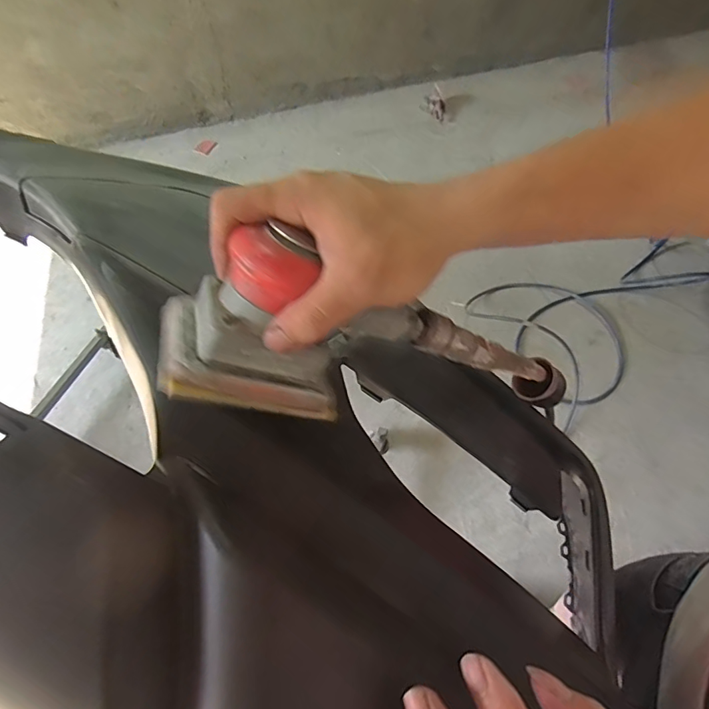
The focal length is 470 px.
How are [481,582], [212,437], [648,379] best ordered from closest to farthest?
1. [212,437]
2. [481,582]
3. [648,379]

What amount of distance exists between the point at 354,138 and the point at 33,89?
4.632 feet

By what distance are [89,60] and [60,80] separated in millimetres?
161

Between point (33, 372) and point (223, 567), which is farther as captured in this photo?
point (33, 372)

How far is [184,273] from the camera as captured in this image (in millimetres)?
347

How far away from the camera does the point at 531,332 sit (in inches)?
57.95

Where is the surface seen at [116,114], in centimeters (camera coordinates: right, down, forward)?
(-113.0, -113.6, 222.9)

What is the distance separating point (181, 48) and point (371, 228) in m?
2.347

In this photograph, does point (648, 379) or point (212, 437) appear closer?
point (212, 437)

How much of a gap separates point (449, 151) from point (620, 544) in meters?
1.680

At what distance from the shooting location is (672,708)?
0.409m

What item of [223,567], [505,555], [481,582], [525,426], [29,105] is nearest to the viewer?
[223,567]

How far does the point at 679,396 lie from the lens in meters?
1.457

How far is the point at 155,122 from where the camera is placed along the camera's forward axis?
2.303 metres

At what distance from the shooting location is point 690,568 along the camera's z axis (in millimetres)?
514

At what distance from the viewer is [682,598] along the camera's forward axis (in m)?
0.498

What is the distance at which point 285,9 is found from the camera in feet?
6.621

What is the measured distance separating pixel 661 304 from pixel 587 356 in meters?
0.354

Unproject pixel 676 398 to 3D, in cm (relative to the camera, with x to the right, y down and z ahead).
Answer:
(99.4, 13.5, 145.4)

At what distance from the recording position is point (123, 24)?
193.3cm

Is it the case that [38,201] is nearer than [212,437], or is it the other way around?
[212,437]

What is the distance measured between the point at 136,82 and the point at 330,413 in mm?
2452

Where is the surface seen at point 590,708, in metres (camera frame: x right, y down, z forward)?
(0.110, 0.165, 0.219)
